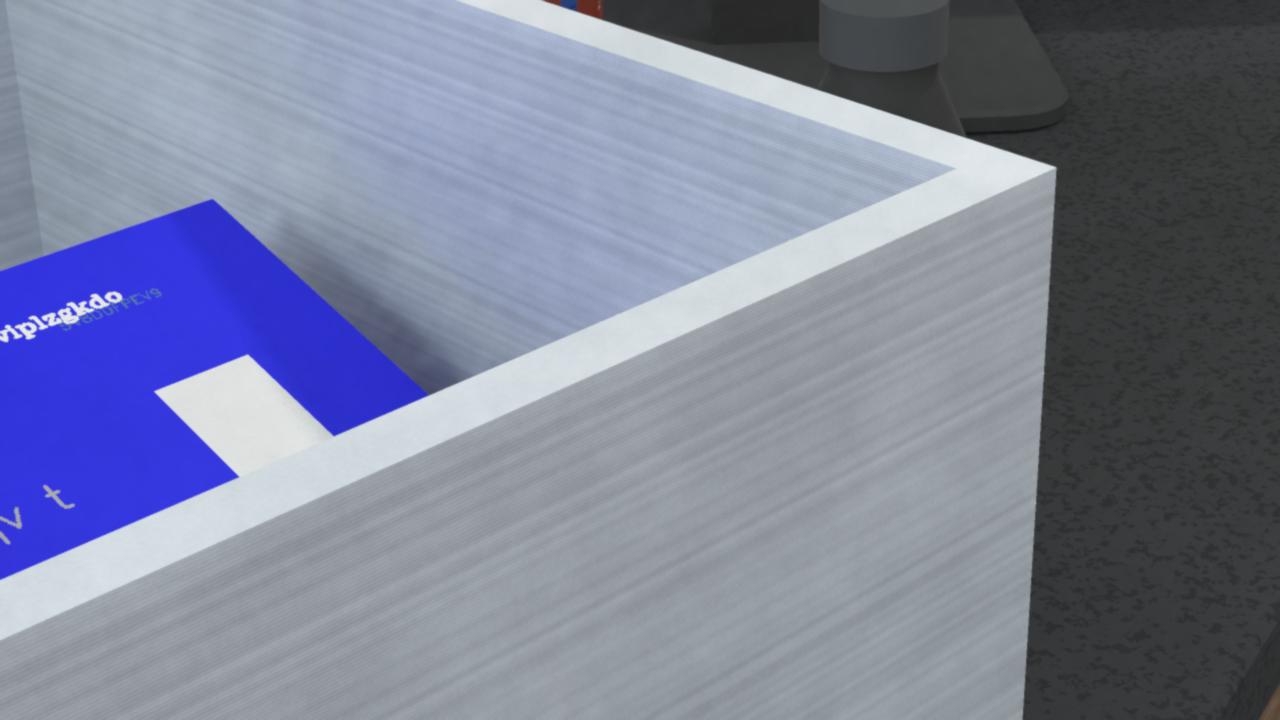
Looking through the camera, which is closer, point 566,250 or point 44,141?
point 566,250

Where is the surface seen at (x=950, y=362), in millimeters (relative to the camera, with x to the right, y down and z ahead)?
(59, 0, 448)

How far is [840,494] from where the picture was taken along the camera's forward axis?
0.437 m

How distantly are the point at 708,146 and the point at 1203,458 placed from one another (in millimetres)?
254

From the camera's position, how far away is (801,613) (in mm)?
440

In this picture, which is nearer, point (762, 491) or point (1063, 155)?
point (762, 491)

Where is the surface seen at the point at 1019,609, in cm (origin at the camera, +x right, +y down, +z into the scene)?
(8.0, 5.3, 49.5)

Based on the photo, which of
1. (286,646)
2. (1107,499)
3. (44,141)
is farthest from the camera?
(44,141)

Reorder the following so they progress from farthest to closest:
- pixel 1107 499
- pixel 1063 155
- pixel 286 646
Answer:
pixel 1063 155 → pixel 1107 499 → pixel 286 646

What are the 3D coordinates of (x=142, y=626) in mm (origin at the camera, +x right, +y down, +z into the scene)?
(-70, 37, 330)

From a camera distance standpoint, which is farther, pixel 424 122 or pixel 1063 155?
pixel 1063 155

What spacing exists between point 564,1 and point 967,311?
0.808 feet

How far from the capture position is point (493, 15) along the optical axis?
54.3cm

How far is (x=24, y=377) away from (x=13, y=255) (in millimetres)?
219

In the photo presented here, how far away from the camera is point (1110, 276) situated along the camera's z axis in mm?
807

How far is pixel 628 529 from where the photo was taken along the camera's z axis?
1.304 ft

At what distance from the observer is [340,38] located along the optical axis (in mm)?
593

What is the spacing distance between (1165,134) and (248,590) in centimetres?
65.0

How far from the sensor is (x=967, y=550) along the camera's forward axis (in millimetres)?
474

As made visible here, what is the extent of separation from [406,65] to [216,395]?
0.310 feet

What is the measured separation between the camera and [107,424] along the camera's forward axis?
1.754 ft

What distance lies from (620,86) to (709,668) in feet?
0.491

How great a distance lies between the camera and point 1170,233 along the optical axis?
2.751 feet
